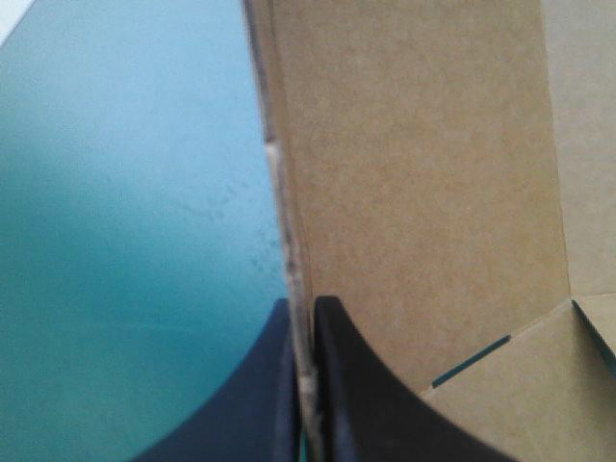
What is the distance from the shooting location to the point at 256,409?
2.79 inches

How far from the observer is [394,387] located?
0.077 metres

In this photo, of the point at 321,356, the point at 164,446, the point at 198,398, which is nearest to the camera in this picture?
the point at 164,446

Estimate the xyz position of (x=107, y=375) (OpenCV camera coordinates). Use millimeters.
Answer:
(-140, 120, 343)

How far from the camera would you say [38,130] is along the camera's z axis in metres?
0.405

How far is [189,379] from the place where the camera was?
328 mm

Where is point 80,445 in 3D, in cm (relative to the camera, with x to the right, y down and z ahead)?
(-15.6, 16.6, 33.6)

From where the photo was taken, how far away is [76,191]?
383mm

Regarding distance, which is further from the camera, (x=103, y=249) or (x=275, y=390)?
(x=103, y=249)

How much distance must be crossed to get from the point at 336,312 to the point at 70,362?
0.316m

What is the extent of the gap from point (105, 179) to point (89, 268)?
0.070m

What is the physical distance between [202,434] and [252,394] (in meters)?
0.013

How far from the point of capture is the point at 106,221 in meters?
0.372

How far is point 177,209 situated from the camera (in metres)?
0.360

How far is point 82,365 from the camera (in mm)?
349

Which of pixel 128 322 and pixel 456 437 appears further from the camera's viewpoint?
pixel 128 322

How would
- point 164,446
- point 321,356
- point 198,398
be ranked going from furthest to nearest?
point 198,398, point 321,356, point 164,446

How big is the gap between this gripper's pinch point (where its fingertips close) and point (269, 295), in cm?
21.1

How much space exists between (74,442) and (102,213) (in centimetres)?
16.5

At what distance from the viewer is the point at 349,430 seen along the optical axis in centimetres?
6.5

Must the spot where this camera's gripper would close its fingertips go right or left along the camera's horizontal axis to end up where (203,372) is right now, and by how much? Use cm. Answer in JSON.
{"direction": "left", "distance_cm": 7.0}

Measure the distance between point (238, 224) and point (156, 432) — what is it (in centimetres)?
15.1

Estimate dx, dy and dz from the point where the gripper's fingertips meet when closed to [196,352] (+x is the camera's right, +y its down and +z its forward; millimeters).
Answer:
(-76, 69, 211)

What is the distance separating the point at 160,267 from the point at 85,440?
0.129 metres

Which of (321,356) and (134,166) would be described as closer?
(321,356)

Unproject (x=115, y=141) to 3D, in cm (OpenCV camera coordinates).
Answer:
(-15.1, -5.2, 38.4)

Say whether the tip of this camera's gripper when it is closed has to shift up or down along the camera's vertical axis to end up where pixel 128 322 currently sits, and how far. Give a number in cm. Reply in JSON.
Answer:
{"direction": "down", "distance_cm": 5.3}
